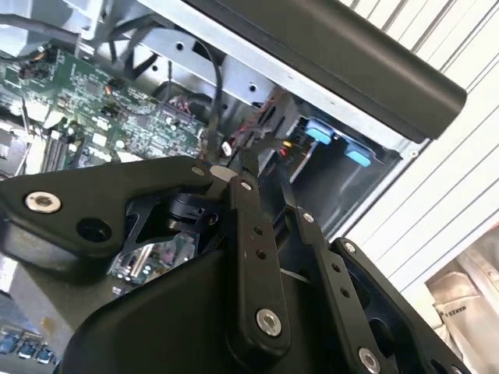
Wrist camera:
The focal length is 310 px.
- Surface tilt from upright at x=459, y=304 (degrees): 3
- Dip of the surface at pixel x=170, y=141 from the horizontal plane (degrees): 4
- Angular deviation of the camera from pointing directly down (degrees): 30
